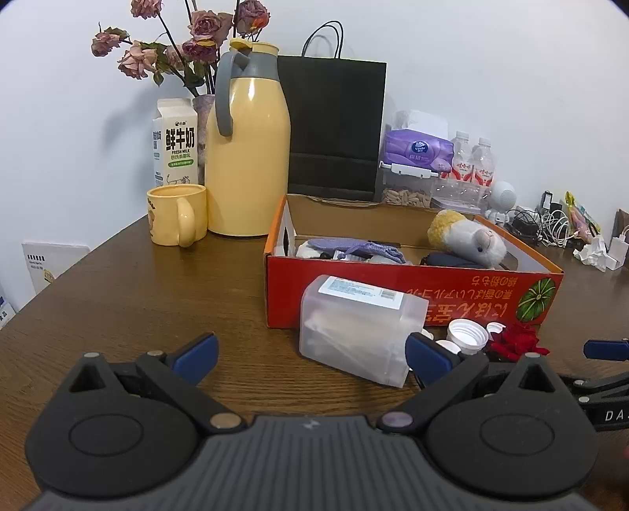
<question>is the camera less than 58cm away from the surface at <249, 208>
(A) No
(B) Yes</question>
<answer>(B) Yes</answer>
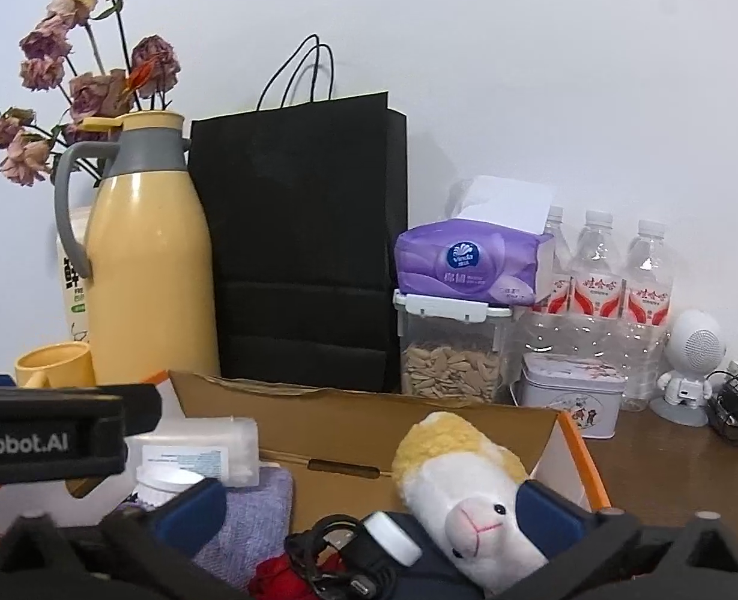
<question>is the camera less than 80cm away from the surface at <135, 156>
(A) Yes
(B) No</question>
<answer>(A) Yes</answer>
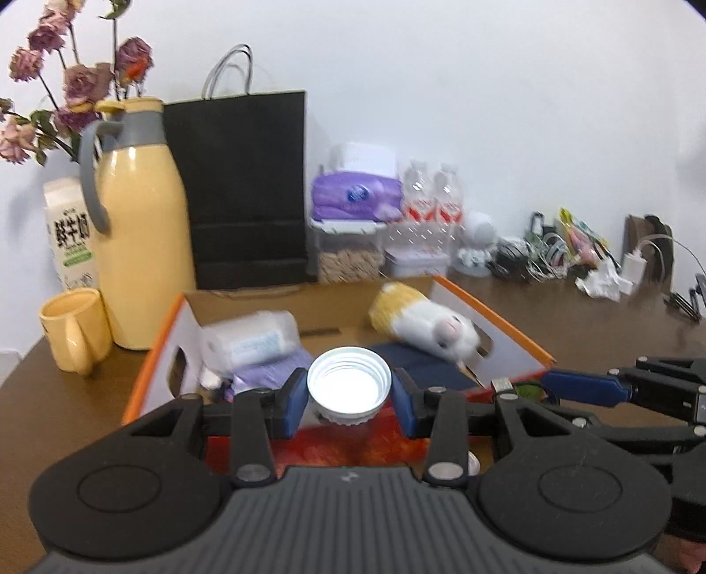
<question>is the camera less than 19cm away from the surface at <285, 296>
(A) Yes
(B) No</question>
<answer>(B) No</answer>
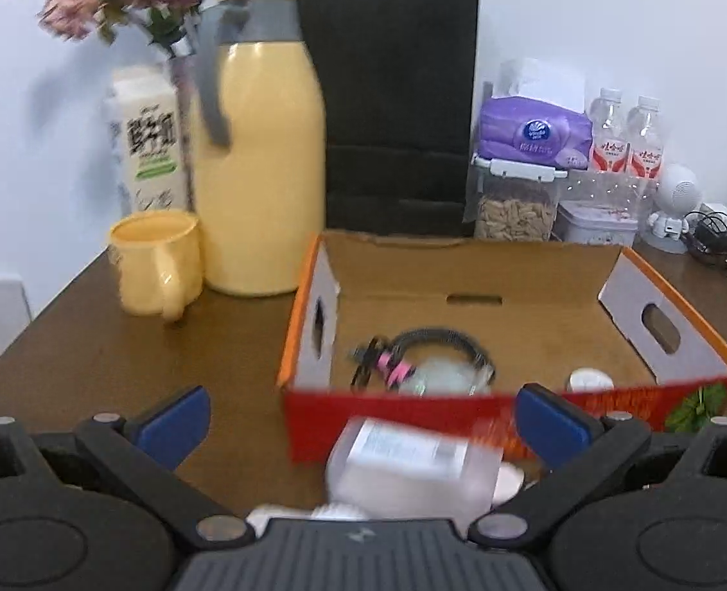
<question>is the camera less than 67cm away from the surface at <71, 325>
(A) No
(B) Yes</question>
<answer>(B) Yes</answer>
